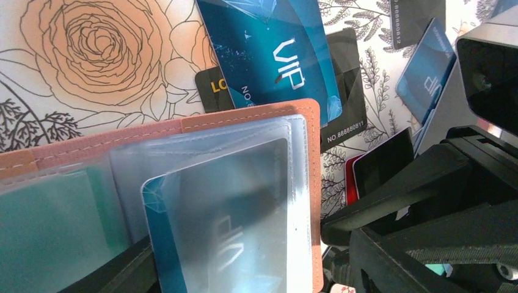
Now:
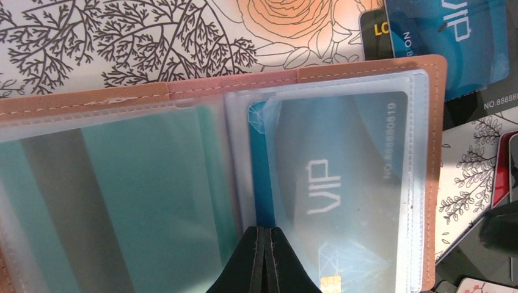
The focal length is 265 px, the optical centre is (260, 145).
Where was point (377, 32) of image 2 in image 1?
[215, 89]
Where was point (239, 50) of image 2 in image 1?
[54, 125]
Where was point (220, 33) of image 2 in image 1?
[24, 110]
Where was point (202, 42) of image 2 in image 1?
[1, 122]
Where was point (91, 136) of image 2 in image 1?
out of view
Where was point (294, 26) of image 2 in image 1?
[120, 93]
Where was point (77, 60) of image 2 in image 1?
out of view
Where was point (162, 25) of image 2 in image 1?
out of view
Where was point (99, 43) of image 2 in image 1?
out of view
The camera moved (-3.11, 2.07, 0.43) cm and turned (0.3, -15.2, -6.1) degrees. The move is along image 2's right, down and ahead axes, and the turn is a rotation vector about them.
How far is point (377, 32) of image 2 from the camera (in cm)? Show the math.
In image 1: (215, 89)
Lens distortion: small
Without the rotation = (215, 89) rotated by (-0.3, 15.2, 6.1) degrees = (292, 90)
Disparity in x = 292 - 377 = -85 px
Pixels from centre = 292 - 260 = 32 px
Depth = (focal length · move right - pixels from centre · move ahead) / disparity = (265 · (-3.11) - 32 · 0.43) / (-85) = (-824.15 - 13.76) / (-85) = -837.91 / (-85) = 9.9 cm
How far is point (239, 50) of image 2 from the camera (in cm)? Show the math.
In image 1: (54, 125)
Lens distortion: small
Without the rotation = (54, 125) rotated by (-0.3, 15.2, 6.1) degrees = (152, 114)
Disparity in x = 152 - 239 = -87 px
Pixels from centre = 152 - 260 = -108 px
Depth = (focal length · move right - pixels from centre · move ahead) / disparity = (265 · (-3.11) - (-108) · 0.43) / (-87) = (-824.15 - (-46.44)) / (-87) = -777.71 / (-87) = 8.9 cm
